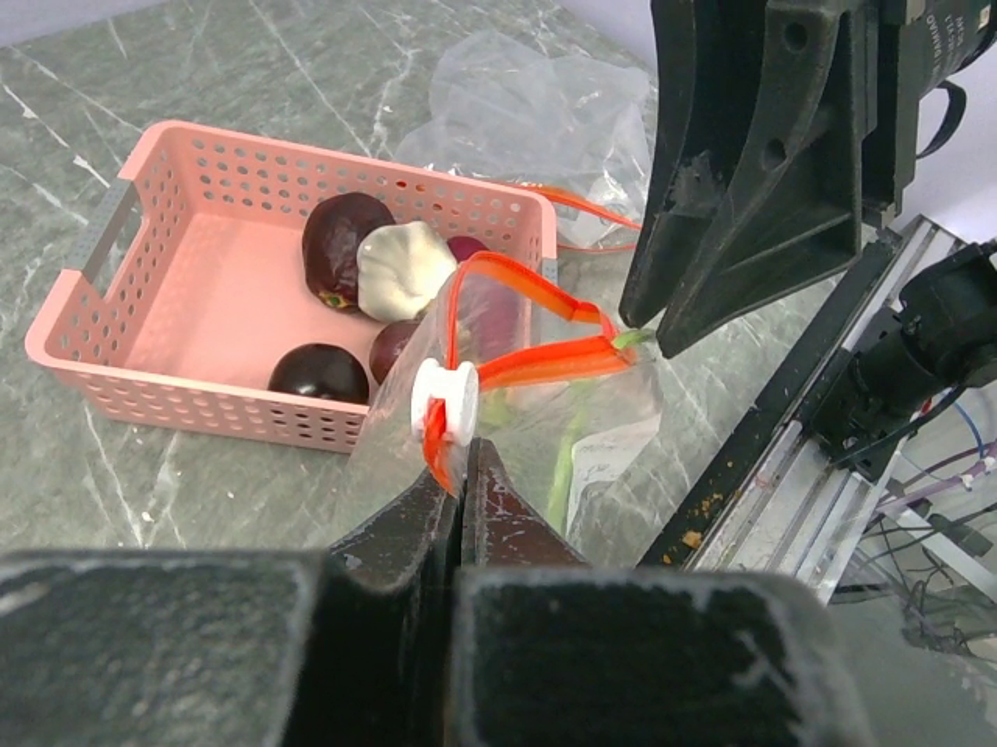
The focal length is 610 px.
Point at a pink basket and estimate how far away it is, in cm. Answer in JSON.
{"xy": [335, 165], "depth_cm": 44.9}
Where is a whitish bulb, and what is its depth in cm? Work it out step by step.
Location: (405, 268)
Opposite edges: (360, 308), (435, 233)
Span in pixels = √((435 - 360)² + (308 - 233)²) = 106 px
Actual span ≈ 7.7 cm
Distance from the camera = focal length × actual span / span in pixels = 610 × 7.7 / 106 = 44.3 cm
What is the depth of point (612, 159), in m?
0.643
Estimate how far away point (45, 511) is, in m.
0.361
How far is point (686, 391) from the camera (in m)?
0.505
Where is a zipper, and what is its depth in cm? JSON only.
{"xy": [538, 360], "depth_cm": 17.7}
